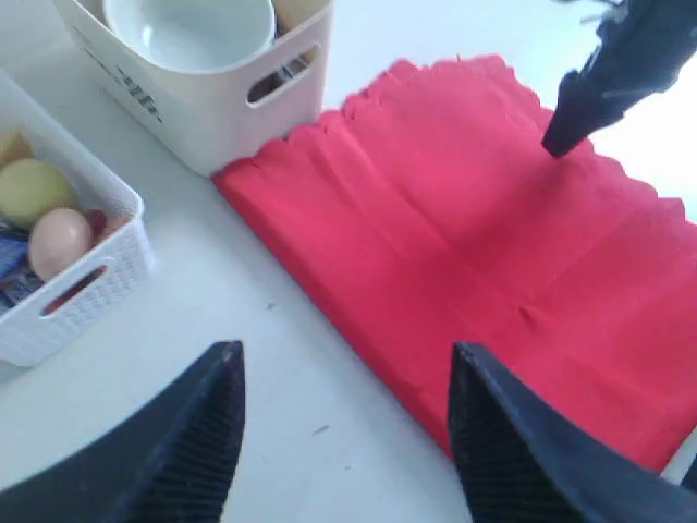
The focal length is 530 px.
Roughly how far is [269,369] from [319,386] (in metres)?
0.04

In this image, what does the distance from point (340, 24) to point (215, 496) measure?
61.1cm

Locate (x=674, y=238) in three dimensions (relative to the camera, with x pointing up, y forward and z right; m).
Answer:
(-0.001, 0.511, 0.309)

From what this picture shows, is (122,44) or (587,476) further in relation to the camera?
(122,44)

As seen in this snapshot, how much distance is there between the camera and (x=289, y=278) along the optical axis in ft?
1.52

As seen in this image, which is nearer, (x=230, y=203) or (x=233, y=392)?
(x=233, y=392)

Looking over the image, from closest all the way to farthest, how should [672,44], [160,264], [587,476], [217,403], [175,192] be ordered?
[587,476]
[217,403]
[672,44]
[160,264]
[175,192]

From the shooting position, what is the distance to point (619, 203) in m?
0.53

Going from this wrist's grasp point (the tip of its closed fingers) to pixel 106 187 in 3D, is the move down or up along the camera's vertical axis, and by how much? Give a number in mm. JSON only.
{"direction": "up", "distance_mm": 70}

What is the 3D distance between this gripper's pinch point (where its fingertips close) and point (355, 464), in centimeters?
30.4

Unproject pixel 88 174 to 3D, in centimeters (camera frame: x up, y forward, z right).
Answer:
(4.9, 42.3, -20.2)

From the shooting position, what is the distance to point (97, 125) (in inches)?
20.84

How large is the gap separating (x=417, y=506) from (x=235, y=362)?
1.081ft

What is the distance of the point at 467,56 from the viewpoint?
0.62m

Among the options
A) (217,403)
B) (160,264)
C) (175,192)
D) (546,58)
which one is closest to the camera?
(217,403)

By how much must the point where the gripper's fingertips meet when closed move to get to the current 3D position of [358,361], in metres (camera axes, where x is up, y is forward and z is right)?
(-0.068, 0.312, 0.008)

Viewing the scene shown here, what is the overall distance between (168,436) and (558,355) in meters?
0.42

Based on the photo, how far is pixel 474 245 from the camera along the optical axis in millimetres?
491

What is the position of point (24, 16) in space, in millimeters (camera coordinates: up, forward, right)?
(219, 537, -319)

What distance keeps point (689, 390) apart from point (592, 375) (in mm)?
77

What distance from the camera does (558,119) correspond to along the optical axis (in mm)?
511

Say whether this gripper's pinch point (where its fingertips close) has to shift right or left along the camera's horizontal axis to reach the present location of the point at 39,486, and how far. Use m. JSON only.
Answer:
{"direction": "left", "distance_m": 0.038}

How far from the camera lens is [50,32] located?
56.8 centimetres

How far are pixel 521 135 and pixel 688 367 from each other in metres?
0.26

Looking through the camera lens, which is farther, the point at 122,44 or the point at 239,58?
the point at 239,58

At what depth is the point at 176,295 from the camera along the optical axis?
448 millimetres

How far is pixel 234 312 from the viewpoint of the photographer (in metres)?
0.44
